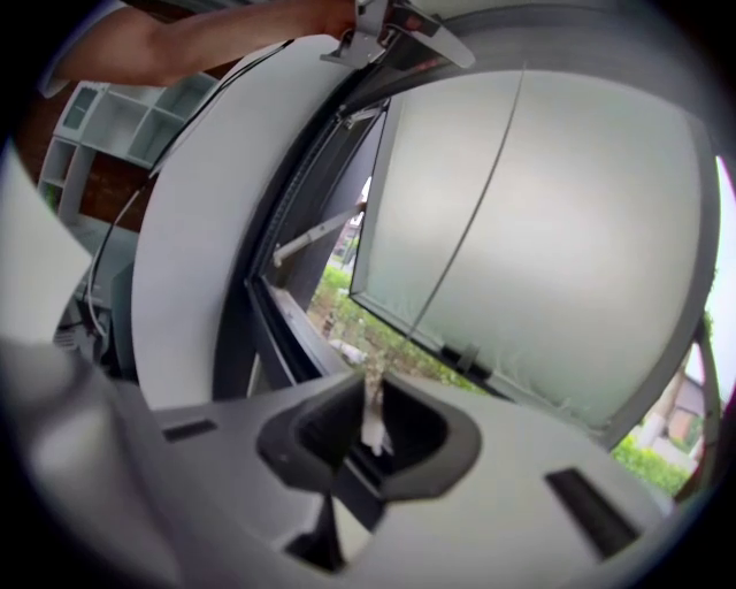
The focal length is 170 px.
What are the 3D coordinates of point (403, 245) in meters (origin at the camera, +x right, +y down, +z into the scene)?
(0.087, -0.118, 0.459)

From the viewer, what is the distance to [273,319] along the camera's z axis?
0.25 meters

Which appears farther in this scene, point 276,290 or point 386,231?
point 386,231

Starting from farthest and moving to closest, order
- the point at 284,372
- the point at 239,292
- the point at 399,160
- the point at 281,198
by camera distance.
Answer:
the point at 399,160
the point at 239,292
the point at 281,198
the point at 284,372

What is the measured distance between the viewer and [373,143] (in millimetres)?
442

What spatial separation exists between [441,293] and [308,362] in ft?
1.06

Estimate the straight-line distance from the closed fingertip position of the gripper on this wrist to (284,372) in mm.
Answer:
118

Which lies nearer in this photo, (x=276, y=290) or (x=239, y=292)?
(x=239, y=292)

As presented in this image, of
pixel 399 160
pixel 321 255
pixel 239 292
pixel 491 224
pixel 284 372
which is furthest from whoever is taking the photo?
pixel 321 255

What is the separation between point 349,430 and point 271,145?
0.54 metres

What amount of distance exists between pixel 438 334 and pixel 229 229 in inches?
22.24

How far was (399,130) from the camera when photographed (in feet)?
1.34

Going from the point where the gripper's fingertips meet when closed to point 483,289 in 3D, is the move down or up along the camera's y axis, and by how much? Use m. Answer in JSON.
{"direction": "up", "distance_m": 0.052}

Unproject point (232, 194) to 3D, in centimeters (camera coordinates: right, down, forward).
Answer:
(-31.7, -21.6, 30.6)

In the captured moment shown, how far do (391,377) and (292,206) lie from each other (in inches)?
15.50

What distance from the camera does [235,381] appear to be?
17.71 inches

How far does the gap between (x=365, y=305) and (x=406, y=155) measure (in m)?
0.46

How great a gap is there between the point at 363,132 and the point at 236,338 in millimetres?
697

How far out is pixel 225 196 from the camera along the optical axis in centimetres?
29.6

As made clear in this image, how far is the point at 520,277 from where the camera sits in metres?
0.27

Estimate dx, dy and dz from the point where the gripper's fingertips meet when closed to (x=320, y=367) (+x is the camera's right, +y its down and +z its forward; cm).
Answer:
(-4.8, 3.2, 6.7)

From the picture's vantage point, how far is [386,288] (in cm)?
51.4

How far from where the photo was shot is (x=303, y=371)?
175 mm

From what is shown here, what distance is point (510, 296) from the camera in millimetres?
286

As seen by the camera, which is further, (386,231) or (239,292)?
(386,231)

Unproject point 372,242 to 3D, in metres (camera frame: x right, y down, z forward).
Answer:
(0.004, -0.147, 0.534)

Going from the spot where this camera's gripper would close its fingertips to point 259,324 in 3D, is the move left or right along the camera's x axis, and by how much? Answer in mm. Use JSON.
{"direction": "left", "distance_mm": 178}
